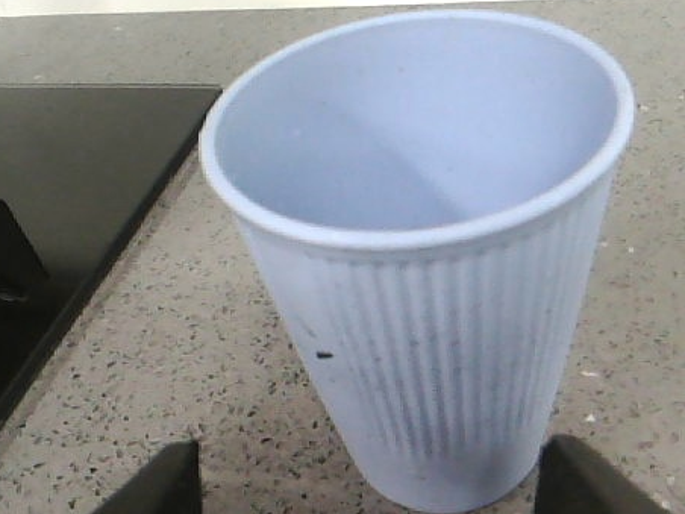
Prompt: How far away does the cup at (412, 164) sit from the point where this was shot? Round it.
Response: 19 cm

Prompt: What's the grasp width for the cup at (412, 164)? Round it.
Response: 7 cm

